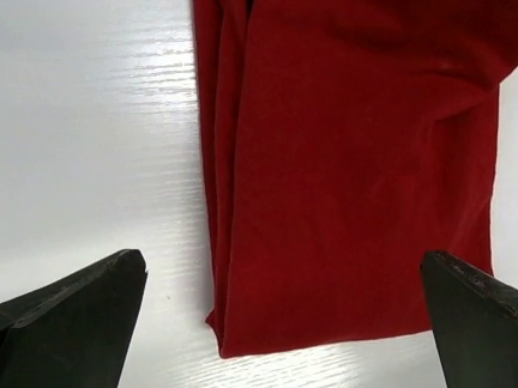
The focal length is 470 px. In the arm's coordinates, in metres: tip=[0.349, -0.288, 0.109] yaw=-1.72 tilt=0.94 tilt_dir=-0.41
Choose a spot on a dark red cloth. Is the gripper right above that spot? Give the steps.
Dark red cloth: pixel (361, 38)
Going straight down, the gripper lands at: (239, 245)
Error right in the picture ≈ 0.060 m
Error up in the picture ≈ 0.099 m
Picture right, in the arm's axes = (cos(yaw), sin(yaw)) = (cos(-1.72), sin(-1.72)) = (-0.149, -0.989)
Picture up, in the arm's axes = (-sin(yaw), cos(yaw)) = (0.989, -0.149)
Move = error right × picture right + error up × picture up = 0.060 × (-0.149, -0.989) + 0.099 × (0.989, -0.149) = (0.089, -0.074) m
New position = tip + move = (0.349, -0.288) + (0.089, -0.074) = (0.438, -0.362) m
Distance to move = √(0.089² + (-0.074)²) = 0.116 m
Lined up (within 0.02 m)? 0.116 ≥ 0.02, so no
